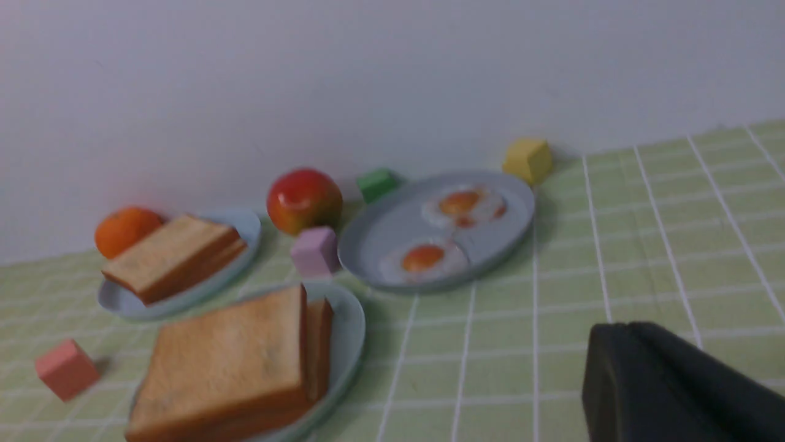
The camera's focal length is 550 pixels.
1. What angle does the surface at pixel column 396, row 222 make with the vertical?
87°
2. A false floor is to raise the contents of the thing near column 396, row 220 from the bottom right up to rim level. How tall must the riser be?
0.6 inches
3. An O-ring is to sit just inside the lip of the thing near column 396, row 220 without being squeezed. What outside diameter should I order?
6.8 inches
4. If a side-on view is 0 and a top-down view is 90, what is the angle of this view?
28°
